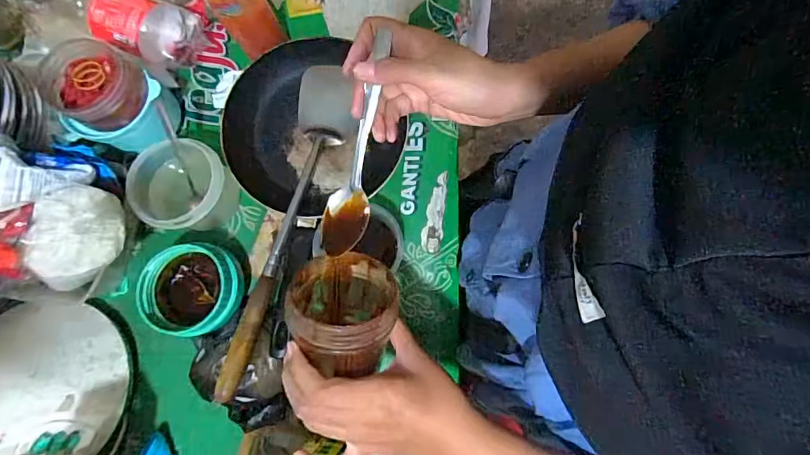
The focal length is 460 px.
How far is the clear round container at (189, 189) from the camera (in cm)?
55.0
